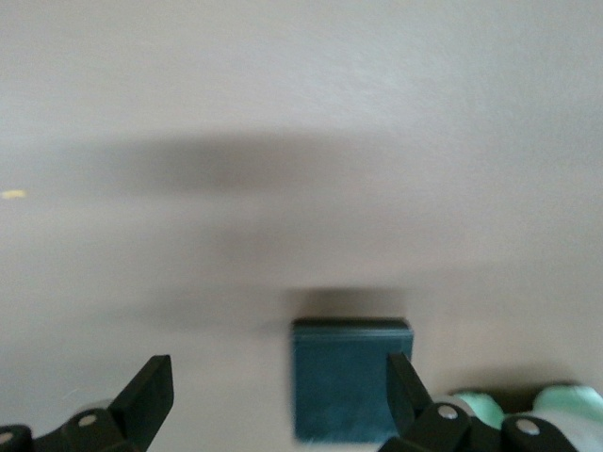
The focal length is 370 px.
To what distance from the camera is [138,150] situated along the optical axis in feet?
0.649

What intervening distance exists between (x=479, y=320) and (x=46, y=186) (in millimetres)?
267

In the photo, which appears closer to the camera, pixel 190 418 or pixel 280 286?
pixel 280 286

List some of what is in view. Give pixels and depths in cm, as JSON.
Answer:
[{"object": "phone", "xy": [350, 378], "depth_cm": 22.3}]

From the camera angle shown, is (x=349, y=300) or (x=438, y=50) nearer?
(x=438, y=50)

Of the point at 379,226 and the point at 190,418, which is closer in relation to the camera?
the point at 379,226

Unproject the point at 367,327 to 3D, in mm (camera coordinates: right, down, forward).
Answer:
(38, 60, 218)

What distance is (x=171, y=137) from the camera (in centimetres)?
19.6

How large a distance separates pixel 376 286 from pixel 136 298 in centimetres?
14.7

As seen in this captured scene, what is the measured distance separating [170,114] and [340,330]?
15.5 cm

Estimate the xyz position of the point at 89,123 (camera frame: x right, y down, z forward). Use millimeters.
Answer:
(-115, -56, 194)

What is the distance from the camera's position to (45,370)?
0.780ft

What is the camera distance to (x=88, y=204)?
207 mm

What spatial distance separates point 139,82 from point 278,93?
0.072 m

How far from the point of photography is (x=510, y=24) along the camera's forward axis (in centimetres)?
17.9

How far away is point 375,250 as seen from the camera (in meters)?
0.213

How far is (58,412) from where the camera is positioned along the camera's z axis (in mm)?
247

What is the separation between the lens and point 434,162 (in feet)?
0.651
